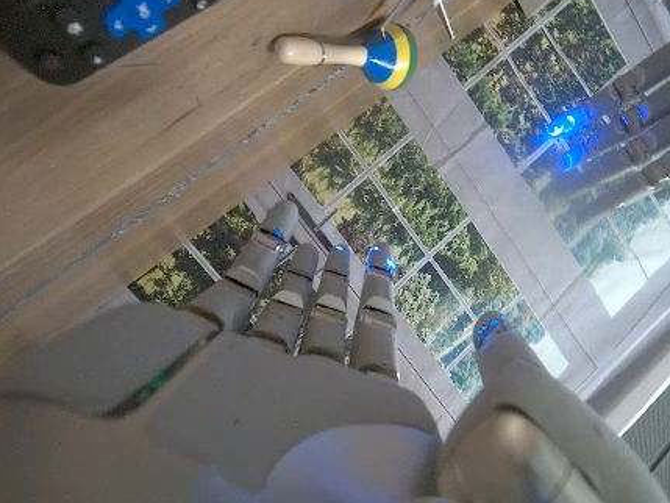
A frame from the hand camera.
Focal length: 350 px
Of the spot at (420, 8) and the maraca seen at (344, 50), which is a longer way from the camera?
the spot at (420, 8)
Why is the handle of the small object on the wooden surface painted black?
The handle is not black; it is a pale, wood-like beige.
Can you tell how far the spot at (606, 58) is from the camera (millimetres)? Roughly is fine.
745mm
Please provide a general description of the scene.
A robotic hand with its fingers extended occupies the foreground, near a wooden surface that holds a small handled object and part of a dark item. Beyond the fingers, window panes show green foliage, and part of another robotic hand is visible at the right.
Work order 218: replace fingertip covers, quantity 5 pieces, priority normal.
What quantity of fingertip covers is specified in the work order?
5 pieces
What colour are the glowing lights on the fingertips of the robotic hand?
The glowing lights on the fingertips are blue.
